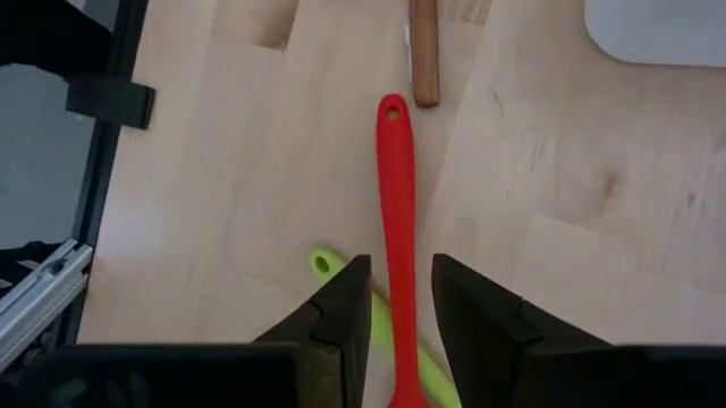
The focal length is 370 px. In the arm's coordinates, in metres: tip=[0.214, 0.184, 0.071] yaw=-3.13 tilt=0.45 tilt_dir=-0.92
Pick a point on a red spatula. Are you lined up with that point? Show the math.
Red spatula: at (395, 194)
Going straight down, the gripper lands at: (428, 245)
Offset right in the picture ~ -0.015 m
Offset up in the picture ~ 0.025 m
Picture right, in the arm's axes = (cos(yaw), sin(yaw)) = (cos(-3.13), sin(-3.13)) = (-1.000, -0.012)
Picture up, in the arm's axes = (-sin(yaw), cos(yaw)) = (0.012, -1.000)
Move = offset right * picture right + offset up * picture up = -0.015 * (-1.000, -0.012) + 0.025 * (0.012, -1.000) = (0.015, -0.025) m
Goal = tip + move = (0.214, 0.184) + (0.015, -0.025) = (0.229, 0.159) m
Length of the move = sqrt(0.015**2 + (-0.025)**2) = 0.029 m
Lined up (within 0.02 m)? 0.029 >= 0.02, so no
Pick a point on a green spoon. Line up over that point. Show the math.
Green spoon: at (326, 266)
Going straight down, the gripper lands at: (428, 245)
Offset right in the picture ~ -0.051 m
Offset up in the picture ~ -0.011 m
Picture right, in the arm's axes = (cos(yaw), sin(yaw)) = (cos(-3.13), sin(-3.13)) = (-1.000, -0.012)
Picture up, in the arm's axes = (-sin(yaw), cos(yaw)) = (0.012, -1.000)
Move = offset right * picture right + offset up * picture up = -0.051 * (-1.000, -0.012) + (-0.011) * (0.012, -1.000) = (0.051, 0.012) m
Goal = tip + move = (0.214, 0.184) + (0.051, 0.012) = (0.265, 0.196) m
Length of the move = sqrt(0.051**2 + 0.012**2) = 0.052 m
Lined up before the move (within 0.02 m)? 0.052 >= 0.02, so no
